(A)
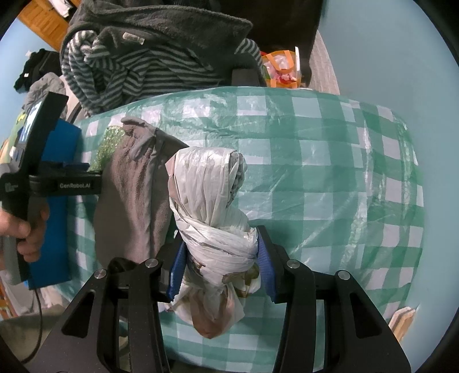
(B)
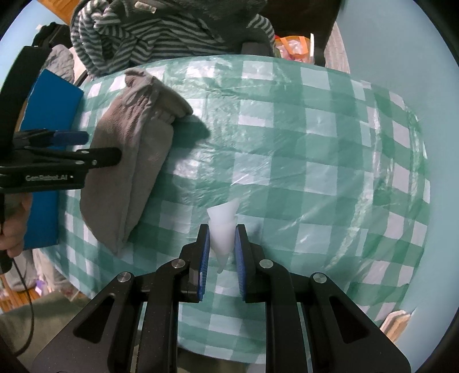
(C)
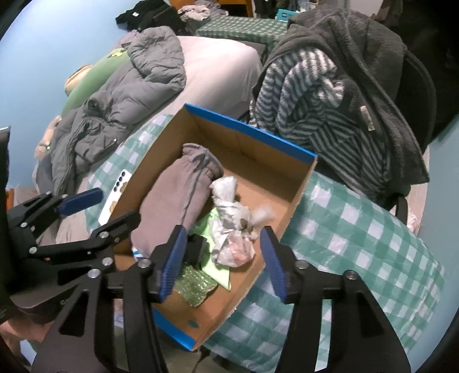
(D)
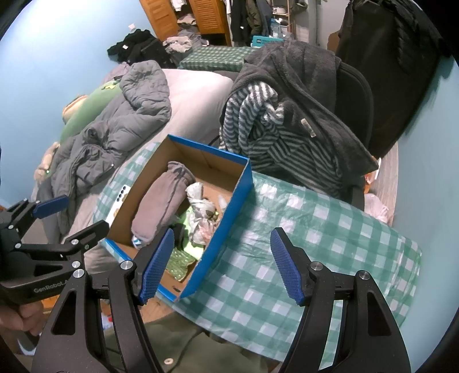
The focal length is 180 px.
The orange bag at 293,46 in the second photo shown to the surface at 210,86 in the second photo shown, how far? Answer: About 25.2 inches.
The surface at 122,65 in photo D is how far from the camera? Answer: 54.9 inches from the camera.
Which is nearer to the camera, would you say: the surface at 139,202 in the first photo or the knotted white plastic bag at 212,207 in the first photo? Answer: The knotted white plastic bag at 212,207 in the first photo, it seems.
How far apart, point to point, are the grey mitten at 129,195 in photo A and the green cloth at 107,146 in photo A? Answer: Looks like 4.6 inches.
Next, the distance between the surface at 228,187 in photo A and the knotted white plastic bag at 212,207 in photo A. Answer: It comes to 0.5 inches.
